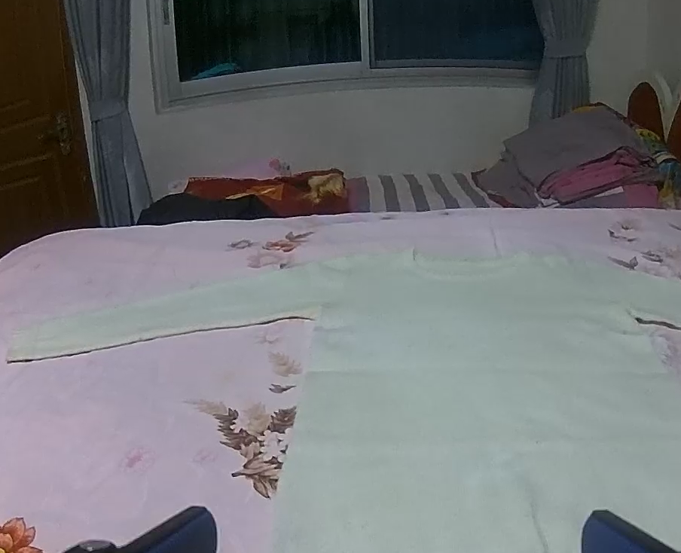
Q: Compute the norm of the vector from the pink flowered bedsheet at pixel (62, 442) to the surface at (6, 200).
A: ~2.37 meters
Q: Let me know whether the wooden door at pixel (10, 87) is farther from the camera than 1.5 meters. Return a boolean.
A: true
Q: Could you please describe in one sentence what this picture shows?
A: A pale long-sleeved top is laid out flat on a pink floral bedsheet, with folded fabrics, a window, grey curtains and a brown door in the background, and two dark gripper tips at the bottom edge.
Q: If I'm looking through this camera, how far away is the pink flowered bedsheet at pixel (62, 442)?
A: ~0.44 meters
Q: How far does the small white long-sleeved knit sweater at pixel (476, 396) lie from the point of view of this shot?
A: ~0.47 meters
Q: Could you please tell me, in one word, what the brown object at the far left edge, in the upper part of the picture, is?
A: Door
